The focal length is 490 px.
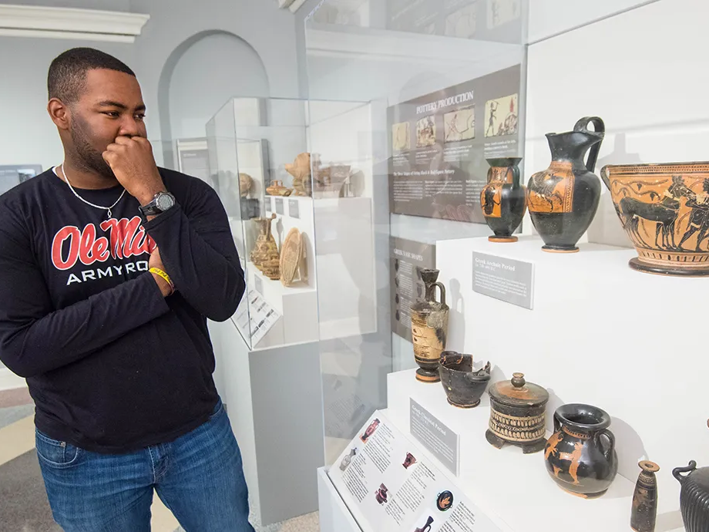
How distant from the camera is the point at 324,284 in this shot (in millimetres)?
2048

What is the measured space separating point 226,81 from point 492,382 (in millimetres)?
3711

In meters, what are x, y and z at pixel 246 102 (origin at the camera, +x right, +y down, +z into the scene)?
(-0.55, -0.84, 2.57)

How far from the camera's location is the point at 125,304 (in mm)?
1036

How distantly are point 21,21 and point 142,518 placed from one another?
145 inches

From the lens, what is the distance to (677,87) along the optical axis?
38.5 inches

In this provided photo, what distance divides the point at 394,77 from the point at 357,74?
20 centimetres

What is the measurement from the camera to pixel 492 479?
101 cm

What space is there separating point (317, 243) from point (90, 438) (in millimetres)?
1113

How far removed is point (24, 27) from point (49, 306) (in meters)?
3.42

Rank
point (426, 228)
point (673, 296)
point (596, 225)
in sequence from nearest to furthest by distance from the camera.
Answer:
1. point (673, 296)
2. point (596, 225)
3. point (426, 228)

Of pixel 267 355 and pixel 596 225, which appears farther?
pixel 267 355

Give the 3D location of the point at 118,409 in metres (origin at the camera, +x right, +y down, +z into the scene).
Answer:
(-0.51, 0.31, 1.09)

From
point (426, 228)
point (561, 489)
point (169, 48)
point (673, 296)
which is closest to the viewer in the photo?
point (673, 296)

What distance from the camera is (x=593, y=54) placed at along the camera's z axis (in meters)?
1.15

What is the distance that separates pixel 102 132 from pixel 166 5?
11.3 feet

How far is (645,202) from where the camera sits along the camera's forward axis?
85cm

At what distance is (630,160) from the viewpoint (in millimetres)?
1096

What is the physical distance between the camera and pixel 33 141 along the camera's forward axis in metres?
3.70

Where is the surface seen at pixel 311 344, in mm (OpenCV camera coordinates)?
(-193, 361, 2278)

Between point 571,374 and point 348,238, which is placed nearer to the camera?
point 571,374

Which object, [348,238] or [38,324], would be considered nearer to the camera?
[38,324]

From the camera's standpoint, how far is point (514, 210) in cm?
125
